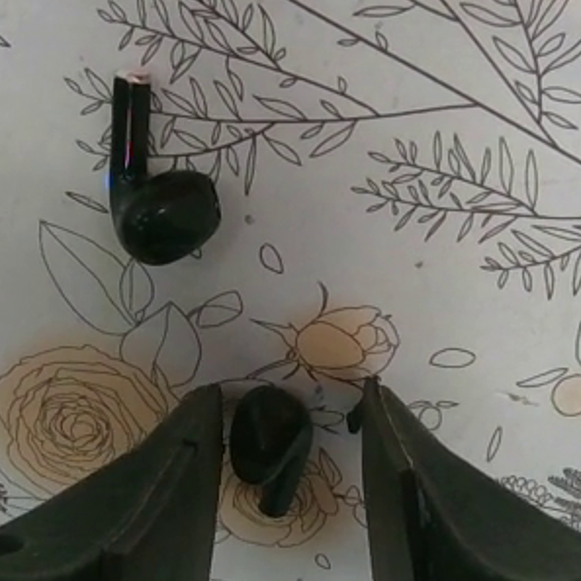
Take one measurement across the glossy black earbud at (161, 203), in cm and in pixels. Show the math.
Real size ≈ 2.5 cm
Opposite edges: (112, 125), (191, 250)
Size in the image = √((191 - 112)² + (250 - 125)²) = 148 px
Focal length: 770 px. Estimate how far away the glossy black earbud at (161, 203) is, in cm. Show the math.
Distance from the camera = focal length · real size / size in the image = 770 · 2.5 / 148 = 13.0 cm
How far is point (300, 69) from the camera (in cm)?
12.6
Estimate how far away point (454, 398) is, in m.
0.151
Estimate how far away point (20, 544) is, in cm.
7.4
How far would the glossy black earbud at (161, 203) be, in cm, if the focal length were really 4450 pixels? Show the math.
Distance from the camera = focal length · real size / size in the image = 4450 · 2.5 / 148 = 75.2 cm
